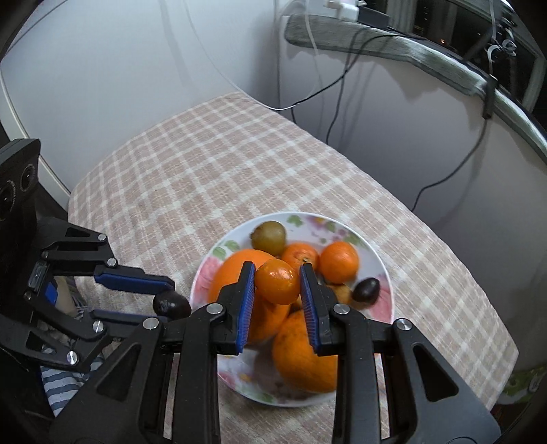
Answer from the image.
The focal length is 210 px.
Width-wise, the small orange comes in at 1.1 in.
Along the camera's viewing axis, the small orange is 4.3 in out.
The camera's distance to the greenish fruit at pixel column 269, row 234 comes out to 7.1 in.
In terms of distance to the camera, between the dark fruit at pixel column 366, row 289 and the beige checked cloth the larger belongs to the beige checked cloth.
